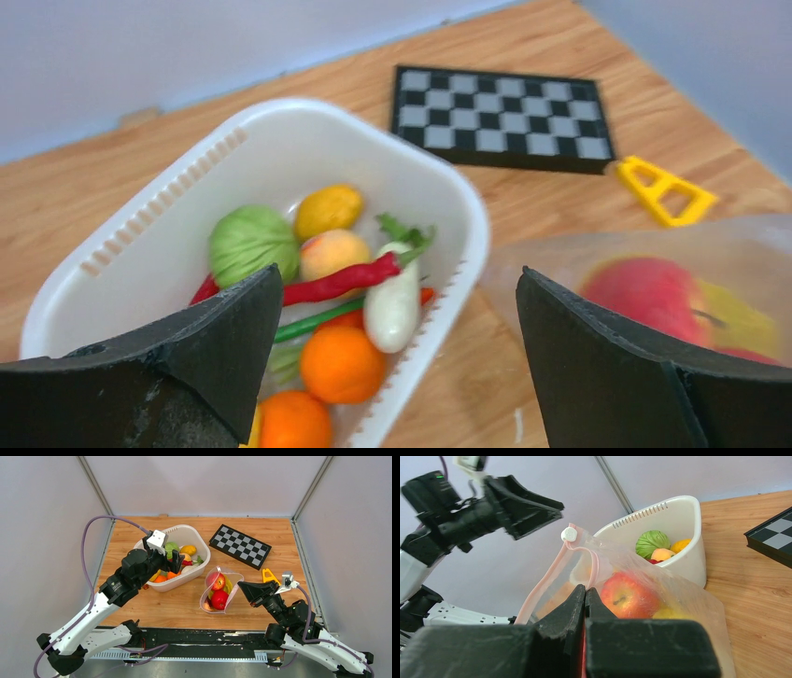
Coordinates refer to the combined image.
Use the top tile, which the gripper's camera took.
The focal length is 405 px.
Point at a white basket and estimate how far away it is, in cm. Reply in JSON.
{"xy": [308, 117], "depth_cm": 42.7}
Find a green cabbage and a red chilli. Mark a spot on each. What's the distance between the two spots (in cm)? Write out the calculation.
Green cabbage: pixel (247, 243), depth ≈ 39.8 cm
Red chilli: pixel (341, 279), depth ≈ 39.5 cm
Gap in the image plane ≈ 9.9 cm
Depth gap = 39.8 - 39.5 = 0.3 cm
Total distance = sqrt(gap in the image plane^2 + depth gap^2) = sqrt(9.9^2 + 0.3^2) = 9.9 cm
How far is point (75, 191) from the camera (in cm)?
53.0
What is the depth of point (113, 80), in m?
0.549
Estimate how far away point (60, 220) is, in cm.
50.8
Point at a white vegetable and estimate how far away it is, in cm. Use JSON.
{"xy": [392, 303], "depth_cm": 38.0}
